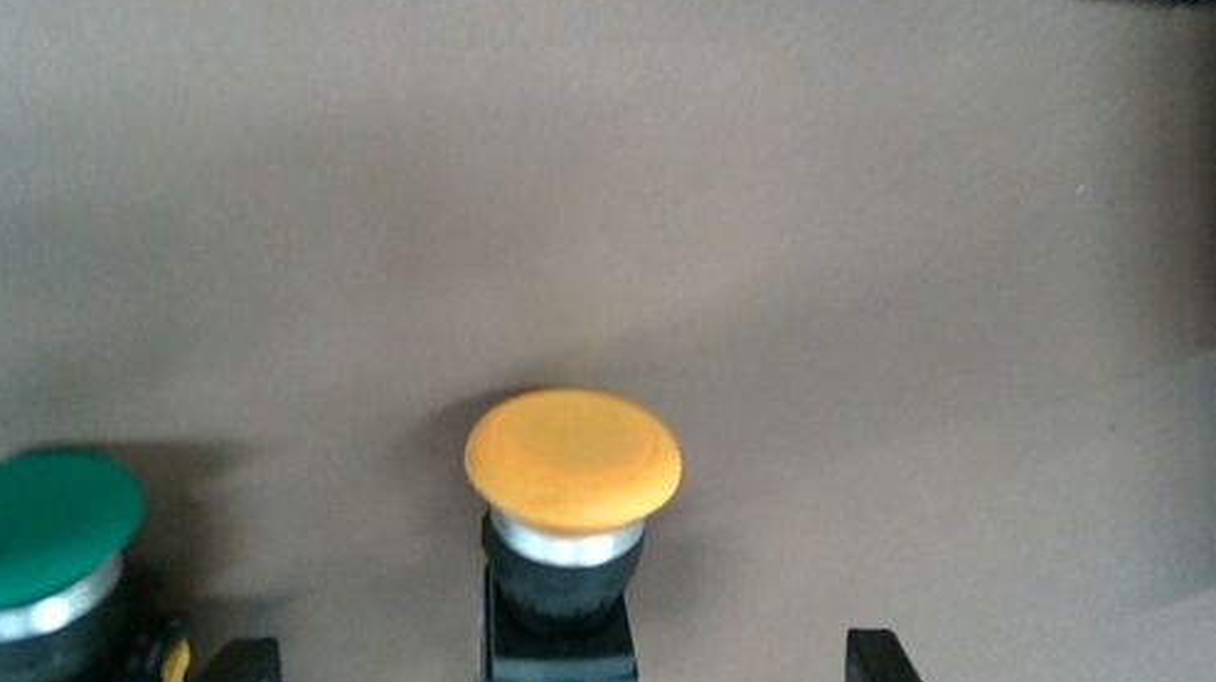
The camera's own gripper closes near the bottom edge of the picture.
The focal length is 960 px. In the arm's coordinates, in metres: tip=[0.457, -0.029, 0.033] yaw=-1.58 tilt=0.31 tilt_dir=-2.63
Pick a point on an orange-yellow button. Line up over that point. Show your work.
Orange-yellow button: pixel (569, 542)
Where the gripper would land: (564, 612)
Gap right in the picture ≈ 0.002 m
Gap up in the picture ≈ 0.017 m
Picture right, in the arm's axes = (cos(yaw), sin(yaw)) = (cos(-1.58), sin(-1.58)) = (-0.009, -1.000)
Picture up, in the arm's axes = (-sin(yaw), cos(yaw)) = (1.000, -0.009)
Move = gap right × picture right + gap up × picture up = 0.002 × (-0.009, -1.000) + 0.017 × (1.000, -0.009) = (0.017, -0.002) m
Goal = tip + move = (0.457, -0.029) + (0.017, -0.002) = (0.474, -0.031) m
Distance to move = √(0.017² + (-0.002)²) = 0.017 m
Lined up to begin with (within 0.02 m)? 0.017 < 0.02, so yes
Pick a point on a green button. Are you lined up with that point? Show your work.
Green button: pixel (16, 584)
Where the gripper would land: (564, 612)
Gap right in the picture ≈ -0.090 m
Gap up in the picture ≈ 0.017 m
Picture right, in the arm's axes = (cos(yaw), sin(yaw)) = (cos(-1.58), sin(-1.58)) = (-0.009, -1.000)
Picture up, in the arm's axes = (-sin(yaw), cos(yaw)) = (1.000, -0.009)
Move = gap right × picture right + gap up × picture up = -0.090 × (-0.009, -1.000) + 0.017 × (1.000, -0.009) = (0.018, 0.090) m
Goal = tip + move = (0.457, -0.029) + (0.018, 0.090) = (0.475, 0.061) m
Distance to move = √(0.018² + 0.090²) = 0.092 m
Lined up (within 0.02 m)? 0.092 ≥ 0.02, so no
